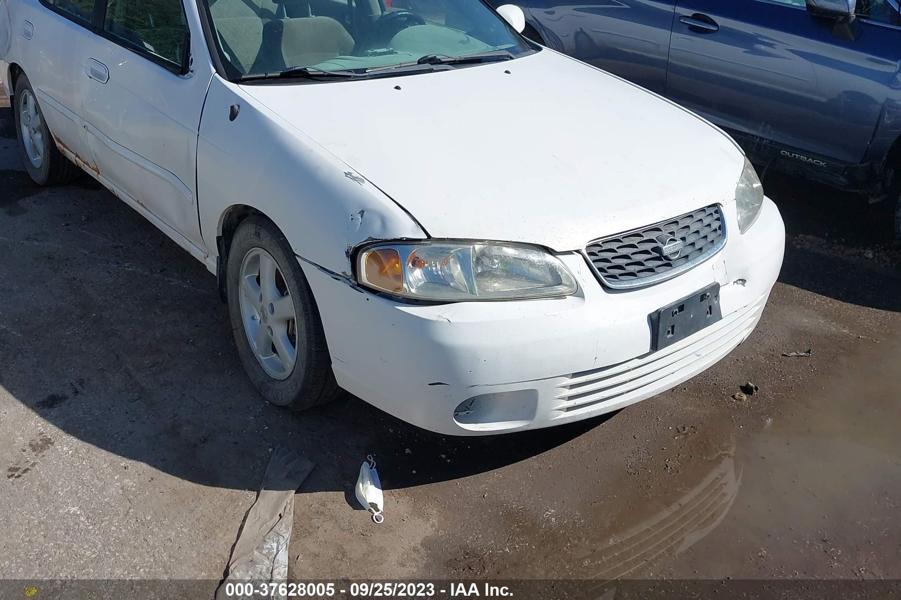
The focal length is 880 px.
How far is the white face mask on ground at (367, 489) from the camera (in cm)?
289.6
